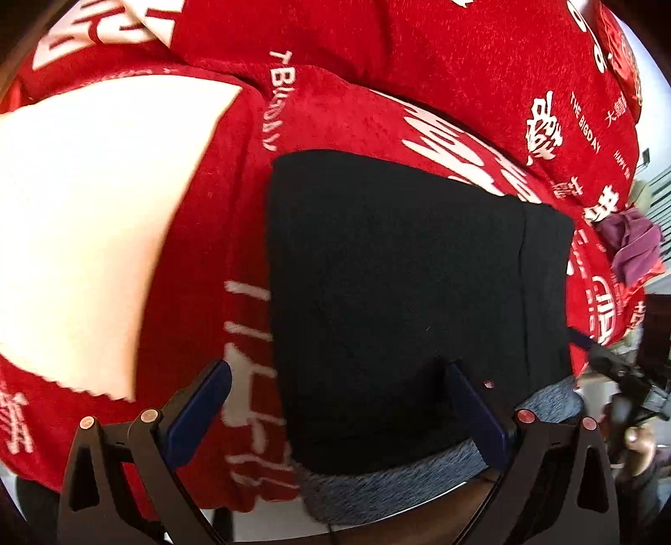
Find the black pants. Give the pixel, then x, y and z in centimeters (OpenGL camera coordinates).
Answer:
[399, 273], at (2.7, 0.5, -11.2)

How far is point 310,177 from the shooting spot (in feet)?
0.42

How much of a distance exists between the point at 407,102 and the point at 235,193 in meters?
0.37

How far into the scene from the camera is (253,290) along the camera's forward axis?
0.16m

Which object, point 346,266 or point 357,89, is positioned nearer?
point 346,266

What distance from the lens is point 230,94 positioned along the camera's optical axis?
21.5cm

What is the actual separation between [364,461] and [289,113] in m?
0.32

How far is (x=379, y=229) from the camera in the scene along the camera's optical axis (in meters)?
0.12

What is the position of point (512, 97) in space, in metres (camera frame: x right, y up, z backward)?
(0.329, 0.354, -0.305)

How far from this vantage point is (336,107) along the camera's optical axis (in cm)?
26.3

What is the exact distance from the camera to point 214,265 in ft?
0.50

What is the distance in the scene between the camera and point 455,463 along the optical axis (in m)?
0.09

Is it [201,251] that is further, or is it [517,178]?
[517,178]

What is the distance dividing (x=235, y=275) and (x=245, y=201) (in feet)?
0.19

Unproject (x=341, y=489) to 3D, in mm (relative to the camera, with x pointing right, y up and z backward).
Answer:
(2, -84, -82)

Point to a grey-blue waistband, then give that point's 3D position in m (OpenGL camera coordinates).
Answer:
(378, 478), at (0.017, -0.080, -0.084)

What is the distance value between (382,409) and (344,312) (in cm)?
4.4

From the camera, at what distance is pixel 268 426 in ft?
0.44

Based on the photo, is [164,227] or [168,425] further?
[164,227]

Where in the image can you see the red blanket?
[461, 63]

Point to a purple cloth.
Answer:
(633,247)
